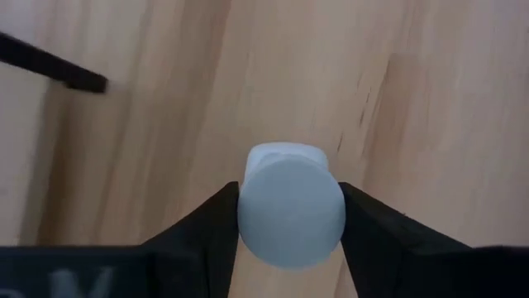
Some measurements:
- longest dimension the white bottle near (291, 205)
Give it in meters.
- 0.051 m
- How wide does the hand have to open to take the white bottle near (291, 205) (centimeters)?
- 3.6 cm
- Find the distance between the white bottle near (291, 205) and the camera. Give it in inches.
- 3.7 in
